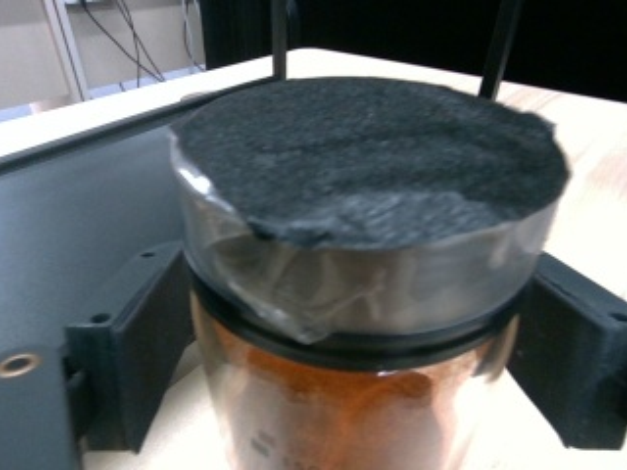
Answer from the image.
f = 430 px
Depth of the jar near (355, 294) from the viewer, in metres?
Looks like 0.051m.
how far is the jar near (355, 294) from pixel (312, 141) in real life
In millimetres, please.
The distance is about 26mm.
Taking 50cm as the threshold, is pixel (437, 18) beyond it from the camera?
Yes
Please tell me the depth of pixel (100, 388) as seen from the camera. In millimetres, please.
67mm from the camera.
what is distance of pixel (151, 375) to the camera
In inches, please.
2.9in, roughly.
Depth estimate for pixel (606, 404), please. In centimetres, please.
Roughly 7.0cm.
